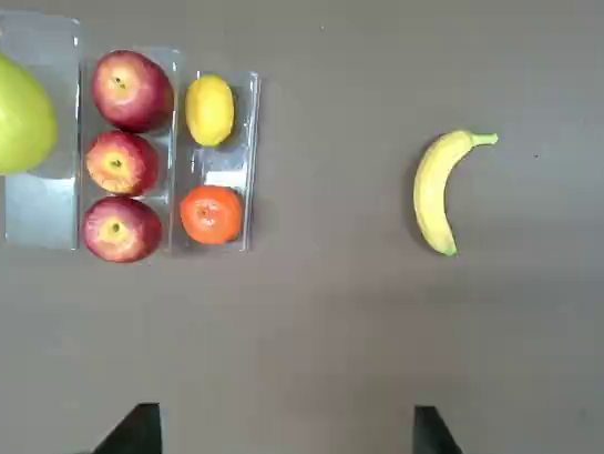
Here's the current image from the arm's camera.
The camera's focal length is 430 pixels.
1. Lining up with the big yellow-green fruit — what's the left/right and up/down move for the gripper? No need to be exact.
Left by 27 cm, up by 16 cm
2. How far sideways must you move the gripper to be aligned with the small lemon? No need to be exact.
Left by 12 cm
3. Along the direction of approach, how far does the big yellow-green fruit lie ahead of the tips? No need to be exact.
23 cm
